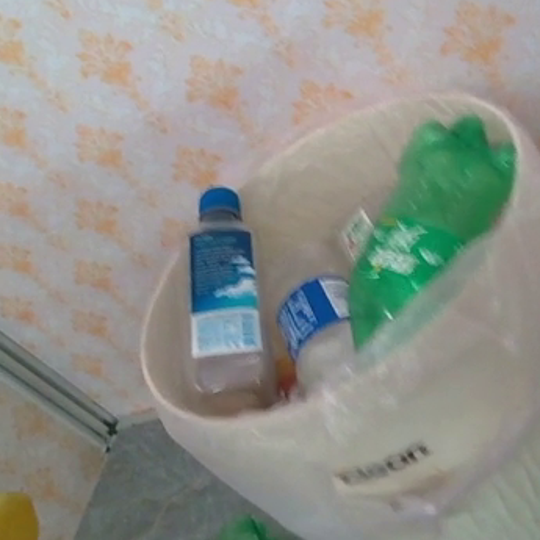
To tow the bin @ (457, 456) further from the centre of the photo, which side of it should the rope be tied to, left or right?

right

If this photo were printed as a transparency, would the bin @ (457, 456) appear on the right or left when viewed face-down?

left

